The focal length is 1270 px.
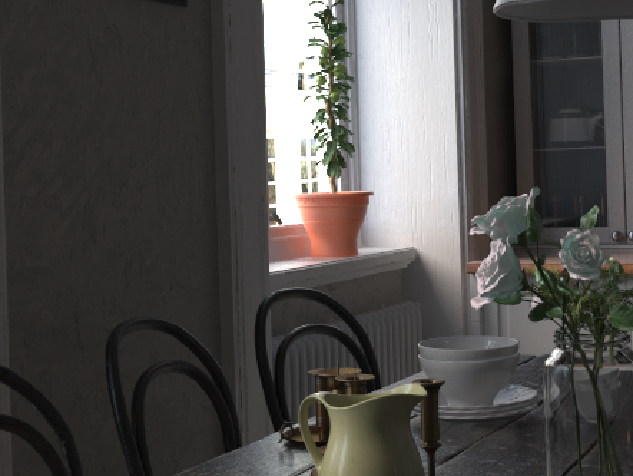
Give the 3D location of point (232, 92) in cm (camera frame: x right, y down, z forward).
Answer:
(-19, -33, 288)

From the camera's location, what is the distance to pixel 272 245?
3.87 meters

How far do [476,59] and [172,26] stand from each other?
6.09 feet

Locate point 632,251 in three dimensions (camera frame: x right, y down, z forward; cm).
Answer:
(111, 5, 443)

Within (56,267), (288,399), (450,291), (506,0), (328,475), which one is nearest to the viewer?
(328,475)

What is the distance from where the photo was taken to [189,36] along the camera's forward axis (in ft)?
9.13

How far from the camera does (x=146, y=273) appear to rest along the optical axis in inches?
104

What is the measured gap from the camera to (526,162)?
181 inches

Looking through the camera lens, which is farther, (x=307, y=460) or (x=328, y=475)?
(x=307, y=460)

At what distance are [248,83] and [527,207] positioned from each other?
1394 mm

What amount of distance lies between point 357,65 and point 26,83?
7.32 feet

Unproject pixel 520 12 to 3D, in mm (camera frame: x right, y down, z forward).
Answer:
(394, -435, 2414)

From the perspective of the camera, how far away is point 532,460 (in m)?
1.92

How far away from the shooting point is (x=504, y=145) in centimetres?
471

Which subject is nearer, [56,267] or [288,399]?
[56,267]

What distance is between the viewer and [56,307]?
238cm

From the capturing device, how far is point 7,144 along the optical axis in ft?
7.41

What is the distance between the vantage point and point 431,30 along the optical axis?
4273 millimetres

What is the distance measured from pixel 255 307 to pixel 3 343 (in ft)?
2.86

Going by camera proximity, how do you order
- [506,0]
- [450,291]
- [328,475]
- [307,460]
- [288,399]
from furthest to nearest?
[450,291] → [288,399] → [506,0] → [307,460] → [328,475]

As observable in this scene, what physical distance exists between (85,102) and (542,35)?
2504 mm

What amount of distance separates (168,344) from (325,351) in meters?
0.98

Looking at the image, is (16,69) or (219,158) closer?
(16,69)
